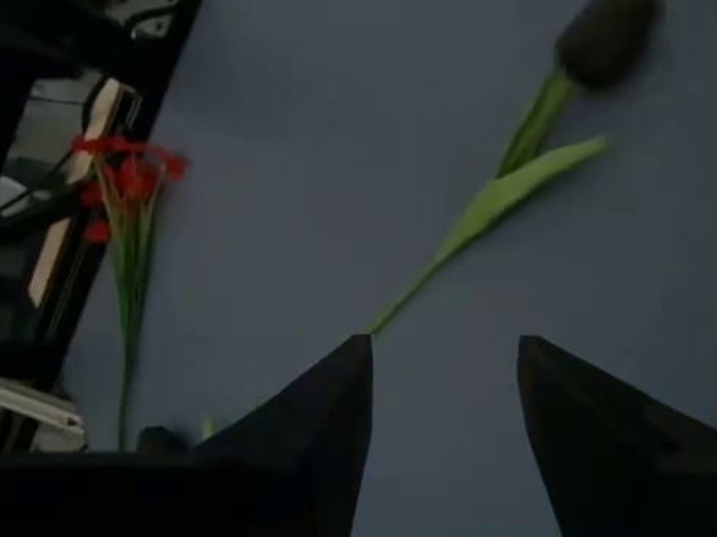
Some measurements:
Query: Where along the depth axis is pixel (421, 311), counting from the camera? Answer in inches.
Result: Approx. 10.8 inches
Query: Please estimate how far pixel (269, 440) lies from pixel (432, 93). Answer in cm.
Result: Approx. 27.2 centimeters
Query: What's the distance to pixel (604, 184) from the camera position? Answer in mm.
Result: Approx. 217 millimeters
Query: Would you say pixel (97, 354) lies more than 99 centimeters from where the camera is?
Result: No
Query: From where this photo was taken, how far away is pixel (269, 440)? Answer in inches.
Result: Approx. 2.4 inches
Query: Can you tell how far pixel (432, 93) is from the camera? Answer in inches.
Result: Approx. 11.6 inches
